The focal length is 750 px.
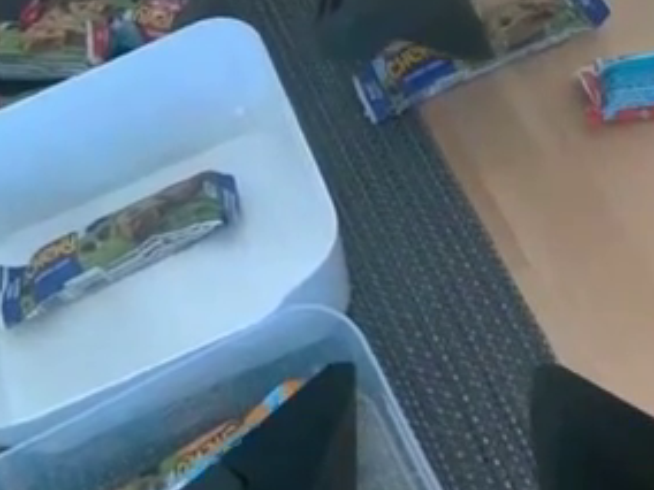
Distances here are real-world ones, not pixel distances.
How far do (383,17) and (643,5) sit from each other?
190mm

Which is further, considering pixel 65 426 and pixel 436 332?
pixel 436 332

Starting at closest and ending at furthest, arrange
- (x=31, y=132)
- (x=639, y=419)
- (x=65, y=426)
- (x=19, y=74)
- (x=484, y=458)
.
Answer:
(x=639, y=419) < (x=65, y=426) < (x=484, y=458) < (x=31, y=132) < (x=19, y=74)

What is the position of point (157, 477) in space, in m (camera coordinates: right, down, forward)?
(-0.074, 0.102, 0.325)

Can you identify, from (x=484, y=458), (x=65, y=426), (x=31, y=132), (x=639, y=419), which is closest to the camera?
(x=639, y=419)

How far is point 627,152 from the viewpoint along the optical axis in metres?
0.369

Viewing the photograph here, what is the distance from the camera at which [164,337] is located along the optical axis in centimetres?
37.0

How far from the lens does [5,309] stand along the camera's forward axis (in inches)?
15.04

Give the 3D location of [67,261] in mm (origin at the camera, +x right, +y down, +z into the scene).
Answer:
(-128, 9, 378)

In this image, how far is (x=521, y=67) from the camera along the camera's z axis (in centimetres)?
40.2

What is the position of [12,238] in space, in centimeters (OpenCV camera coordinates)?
(-16.9, -0.3, 41.2)

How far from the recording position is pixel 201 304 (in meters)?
0.374

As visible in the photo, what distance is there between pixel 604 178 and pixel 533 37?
8.5 centimetres

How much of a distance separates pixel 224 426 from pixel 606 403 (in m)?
0.266

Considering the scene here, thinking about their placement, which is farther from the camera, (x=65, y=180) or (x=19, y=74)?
(x=19, y=74)

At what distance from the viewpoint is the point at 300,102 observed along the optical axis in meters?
0.421

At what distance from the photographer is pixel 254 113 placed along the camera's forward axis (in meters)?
0.398

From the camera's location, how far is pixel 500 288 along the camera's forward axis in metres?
0.352

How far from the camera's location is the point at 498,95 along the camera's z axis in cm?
39.8

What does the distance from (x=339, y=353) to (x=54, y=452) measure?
119mm

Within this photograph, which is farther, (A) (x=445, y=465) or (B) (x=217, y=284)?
(B) (x=217, y=284)

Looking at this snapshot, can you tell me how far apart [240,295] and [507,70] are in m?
0.187

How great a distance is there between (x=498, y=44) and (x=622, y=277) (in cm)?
13.8
